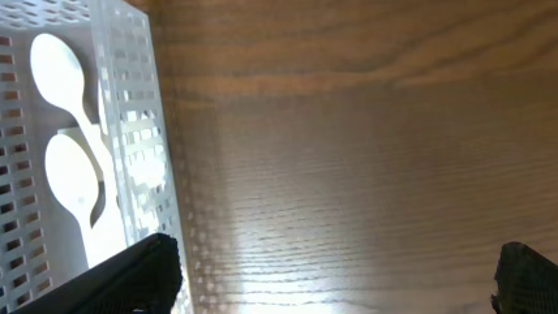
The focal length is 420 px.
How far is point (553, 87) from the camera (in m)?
0.328
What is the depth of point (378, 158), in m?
0.333
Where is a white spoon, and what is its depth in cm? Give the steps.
Position in the image: (71, 172)
Edge pixels: (63, 205), (97, 189)
Size in the image = sqrt((97 - 63)^2 + (205 - 189)^2) = 38 px
Actual size: about 3.0 cm
Depth = focal length * actual size / size in the image = 420 * 3.0 / 38 = 33.2 cm
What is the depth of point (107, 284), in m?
0.074
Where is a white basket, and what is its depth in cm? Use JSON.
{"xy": [4, 236], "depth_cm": 29.6}
